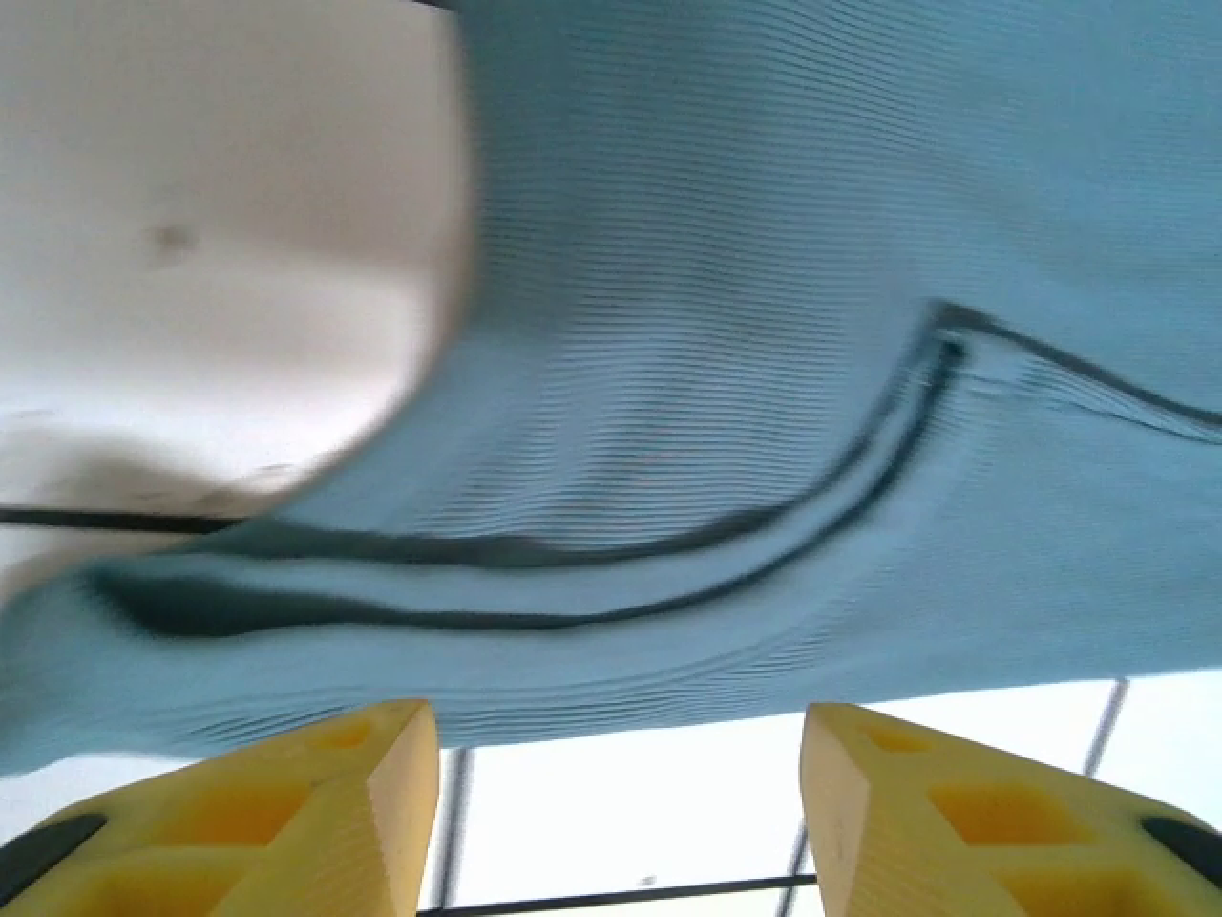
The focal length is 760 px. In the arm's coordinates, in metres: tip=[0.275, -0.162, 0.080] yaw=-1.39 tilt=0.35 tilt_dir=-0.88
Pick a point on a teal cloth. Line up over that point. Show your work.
Teal cloth: at (825, 396)
Going straight down, the gripper lands at: (512, 531)
Error right in the image ≈ 0.072 m
Error up in the image ≈ 0.025 m
Image right, in the arm's axes = (cos(yaw), sin(yaw)) = (cos(-1.39), sin(-1.39)) = (0.180, -0.984)
Image up, in the arm's axes = (-sin(yaw), cos(yaw)) = (0.984, 0.180)
Move = error right * image right + error up * image up = 0.072 * (0.180, -0.984) + 0.025 * (0.984, 0.180) = (0.038, -0.066) m
Target = tip + move = (0.275, -0.162) + (0.038, -0.066) = (0.313, -0.228) m
Distance to move = sqrt(0.038^2 + (-0.066)^2) = 0.076 m
Lined up already (within 0.02 m)? 0.076 >= 0.02, so no
